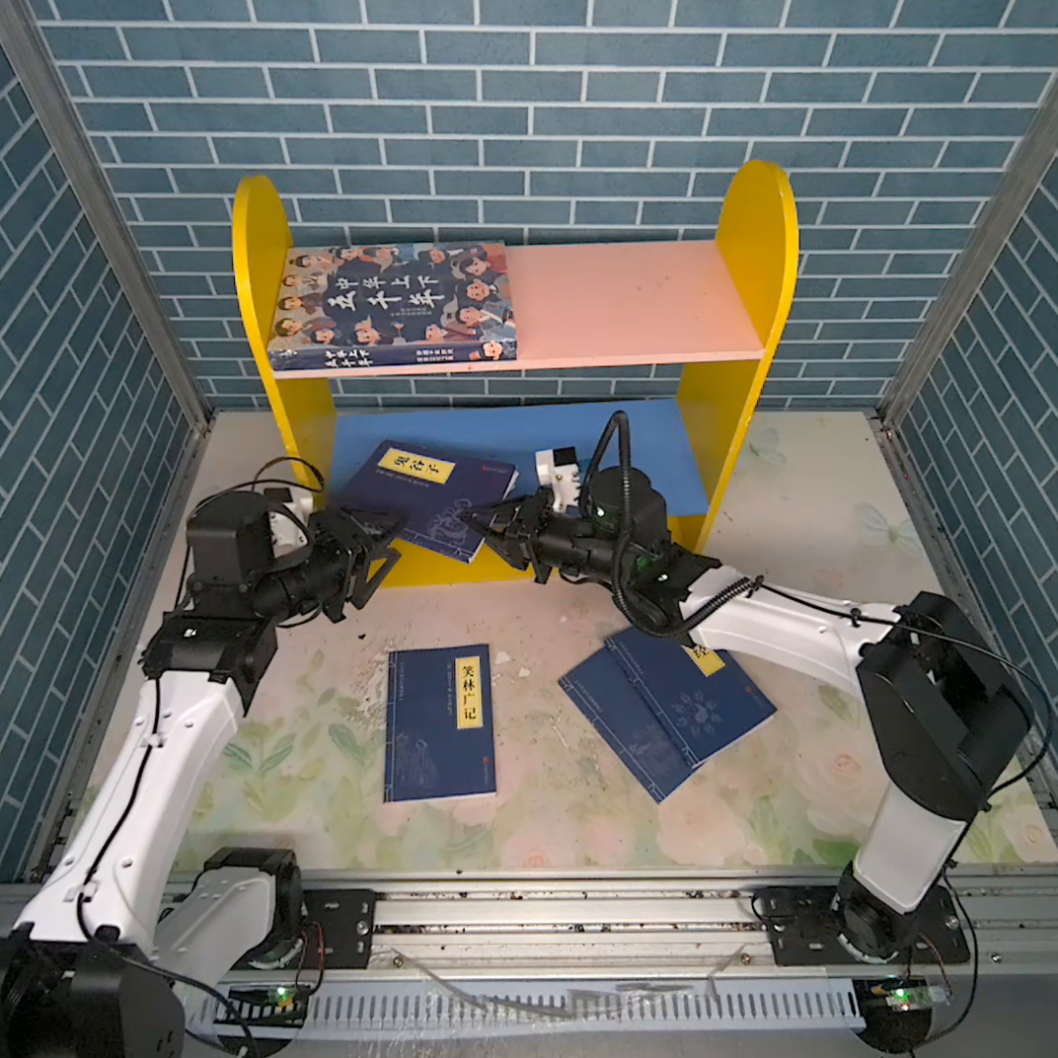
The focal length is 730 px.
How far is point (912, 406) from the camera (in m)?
1.243
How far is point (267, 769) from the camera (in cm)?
86.7
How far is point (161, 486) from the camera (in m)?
1.179
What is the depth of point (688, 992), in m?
0.720
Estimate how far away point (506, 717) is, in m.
0.903
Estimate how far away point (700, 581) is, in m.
0.655
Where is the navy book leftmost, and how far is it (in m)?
(440, 744), 0.868 m
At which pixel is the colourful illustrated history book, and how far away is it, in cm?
(340, 307), 73.1 cm
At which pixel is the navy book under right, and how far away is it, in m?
(603, 685), 0.921 m
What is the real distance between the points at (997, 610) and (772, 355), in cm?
57.9
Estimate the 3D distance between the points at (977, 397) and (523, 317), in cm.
72.5
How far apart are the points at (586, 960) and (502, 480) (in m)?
0.506
